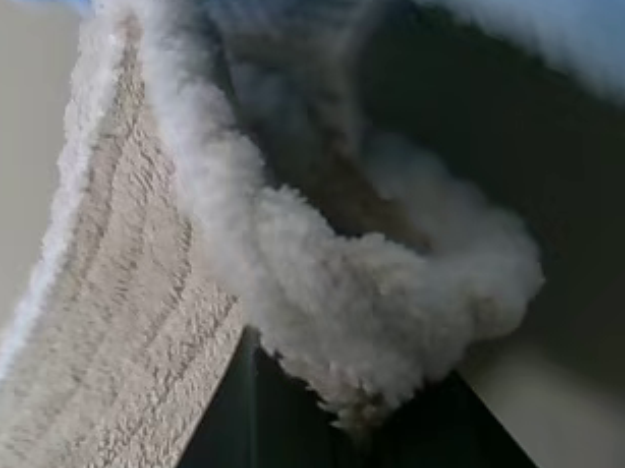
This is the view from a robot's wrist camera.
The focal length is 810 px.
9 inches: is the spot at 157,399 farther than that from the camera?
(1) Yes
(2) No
2

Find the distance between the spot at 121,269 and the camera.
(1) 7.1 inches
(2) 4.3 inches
2

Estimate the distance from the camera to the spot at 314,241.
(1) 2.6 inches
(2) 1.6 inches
1

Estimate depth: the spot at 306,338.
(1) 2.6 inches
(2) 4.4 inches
1

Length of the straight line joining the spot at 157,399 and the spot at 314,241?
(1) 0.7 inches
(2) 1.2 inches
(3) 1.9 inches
3

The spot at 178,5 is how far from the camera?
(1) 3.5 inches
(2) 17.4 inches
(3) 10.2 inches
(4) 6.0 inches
1

